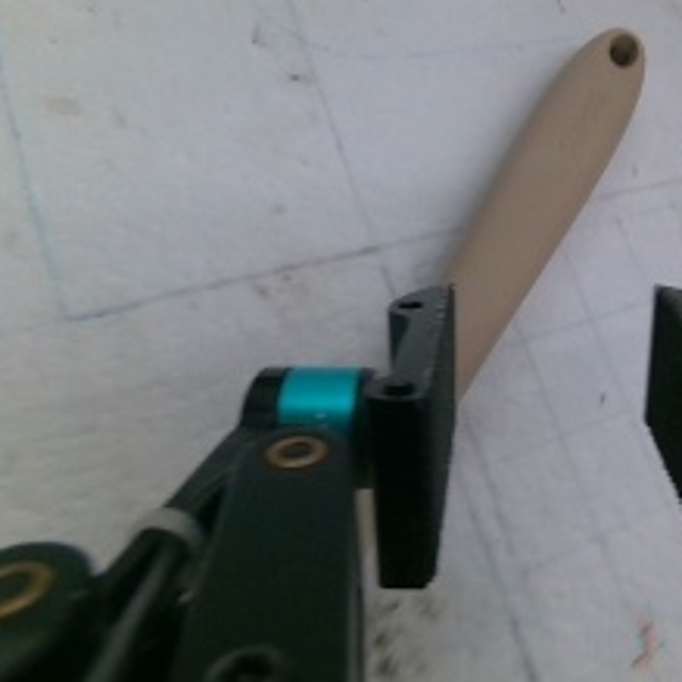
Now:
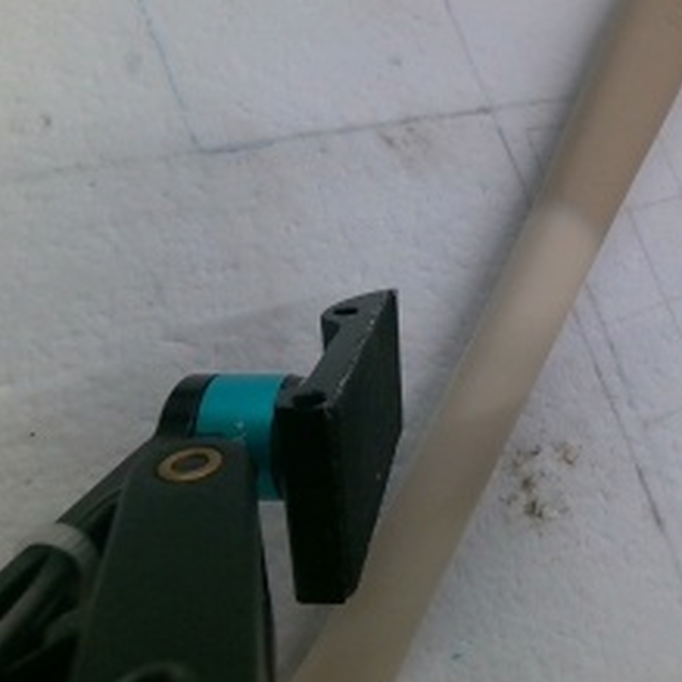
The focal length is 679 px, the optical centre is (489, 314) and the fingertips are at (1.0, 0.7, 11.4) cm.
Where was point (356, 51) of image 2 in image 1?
[237, 204]
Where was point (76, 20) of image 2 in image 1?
out of view
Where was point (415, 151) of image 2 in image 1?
[290, 299]
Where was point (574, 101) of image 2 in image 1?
[470, 226]
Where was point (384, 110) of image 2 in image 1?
[261, 261]
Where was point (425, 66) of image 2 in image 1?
[308, 212]
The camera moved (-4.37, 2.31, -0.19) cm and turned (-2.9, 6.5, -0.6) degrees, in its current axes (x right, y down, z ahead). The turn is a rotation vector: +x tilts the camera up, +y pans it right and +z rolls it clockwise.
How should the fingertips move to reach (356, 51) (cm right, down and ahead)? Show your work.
Same point in image 1: (237, 204)
Lens distortion: small
With the camera's turn undone = (237, 204) rotated by (2.9, -6.5, 0.6) degrees = (143, 159)
Disparity in x = 143 - 356 = -213 px
Pixels from centre = 143 - 489 = -346 px
Depth = (focal length * move right - pixels from centre * move ahead) / disparity = (679 * (-4.37) - (-346) * (-0.19)) / (-213) = (-2967.23 - 65.74) / (-213) = -3032.97 / (-213) = 14.2 cm
Right of the camera = (x - centre x) * depth / focal length = (356 - 489) * 14.2 / 679 = -2.8 cm
Down from the camera = (y - centre y) * depth / focal length = (51 - 314) * 14.2 / 679 = -5.5 cm
Offset = (right, down, depth) - fingertips = (-2.8, -5.5, 14.2) - (1.0, 0.7, 11.4) = (-3.8, -6.2, 2.8) cm
Between the fingers? no
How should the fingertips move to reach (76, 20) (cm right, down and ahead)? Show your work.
Same point in image 1: out of view, so can't triangulate
Estimated depth ~ 11.9 cm
Right of the camera = (x - centre x) * depth / focal length = (76 - 489) * 11.9 / 679 = -7.2 cm
Down from the camera = (y - centre y) * depth / focal length = (20 - 314) * 11.9 / 679 = -5.2 cm
Offset = (right, down, depth) - fingertips = (-7.2, -5.2, 11.9) - (1.0, 0.7, 11.4) = (-8.2, -5.9, 0.5) cm
Between the fingers? no
